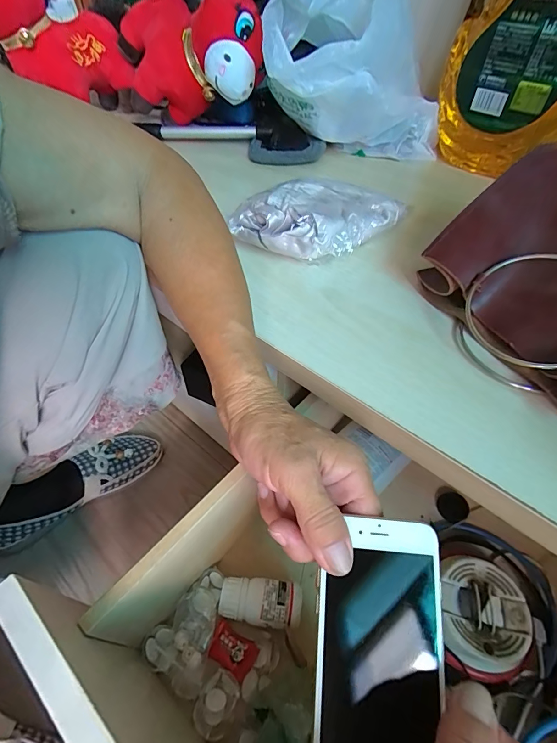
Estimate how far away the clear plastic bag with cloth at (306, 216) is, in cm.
37.5
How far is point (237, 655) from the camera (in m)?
0.321
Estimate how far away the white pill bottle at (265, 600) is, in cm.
34.0
